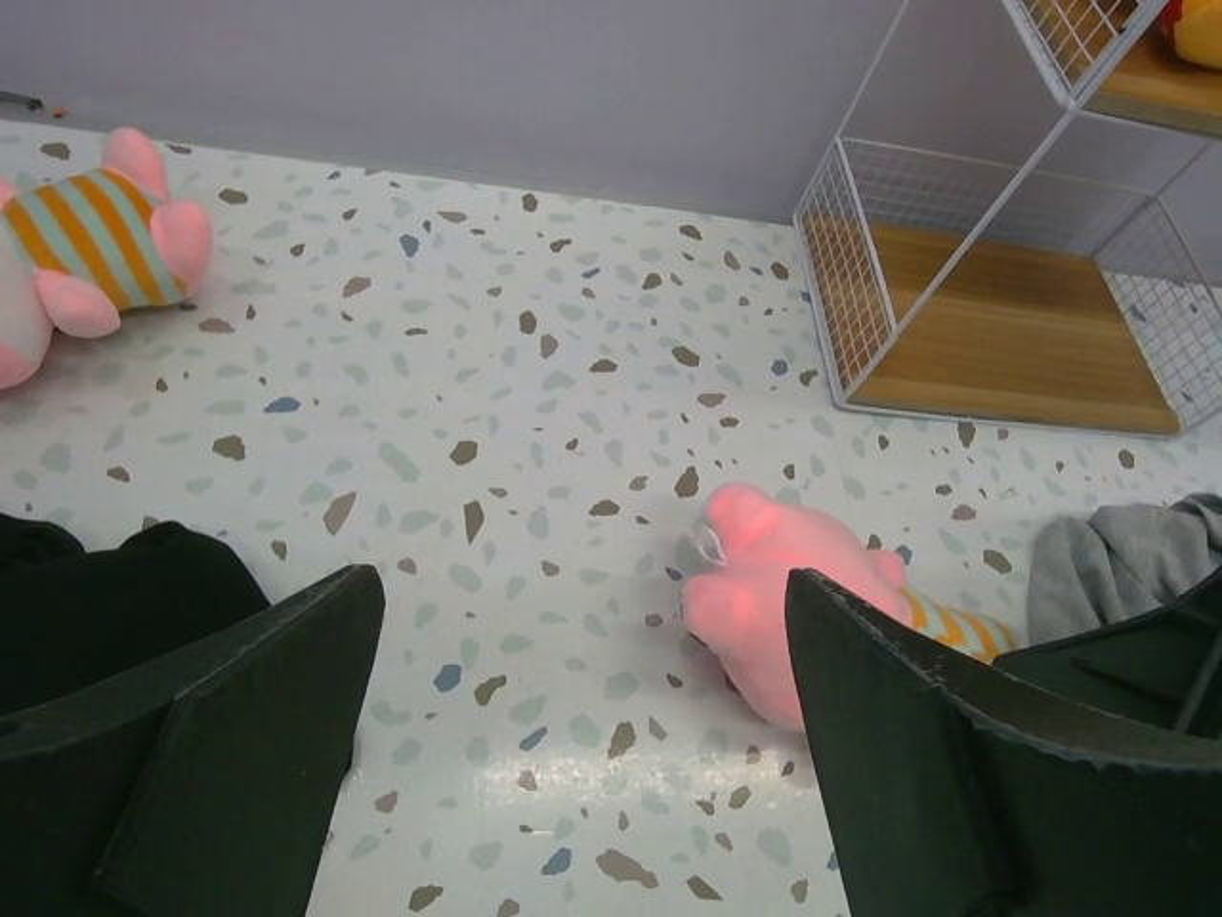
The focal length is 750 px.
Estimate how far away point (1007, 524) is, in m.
0.514
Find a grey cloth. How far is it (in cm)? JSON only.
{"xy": [1110, 568], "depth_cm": 48.0}
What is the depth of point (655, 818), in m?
0.370
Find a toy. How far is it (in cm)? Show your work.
Location: (100, 243)
Opposite edges: (45, 185), (117, 327)
Span in the image = √((117 - 45)² + (327 - 185)²) = 159 px
Actual span ≈ 8.8 cm
Depth = focal length · actual span / span in the image = 750 · 8.8 / 159 = 41.5 cm
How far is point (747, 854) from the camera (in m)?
0.371
